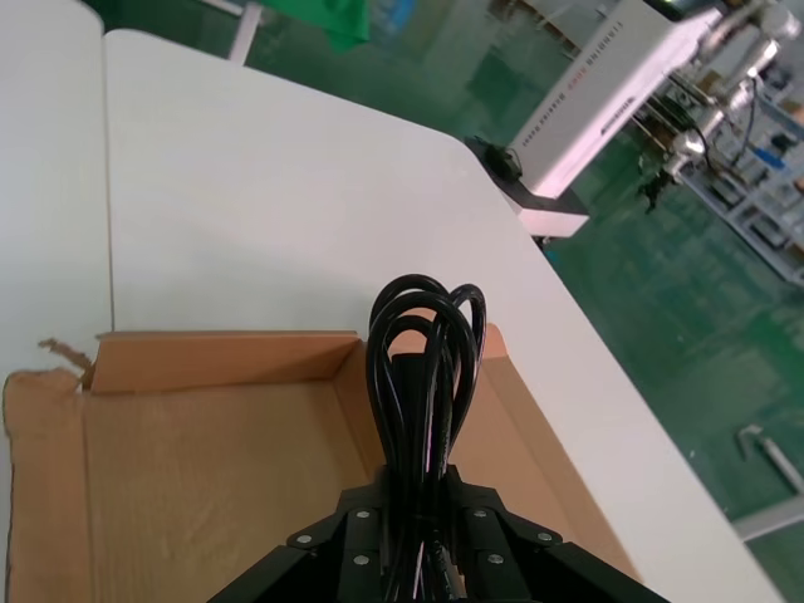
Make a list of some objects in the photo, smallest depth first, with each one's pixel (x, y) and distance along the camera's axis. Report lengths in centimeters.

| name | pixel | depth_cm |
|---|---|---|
| brown cardboard box | [181, 460] | 29.5 |
| white robot base cabinet | [641, 43] | 168.2 |
| gray metal shelf | [774, 260] | 398.9 |

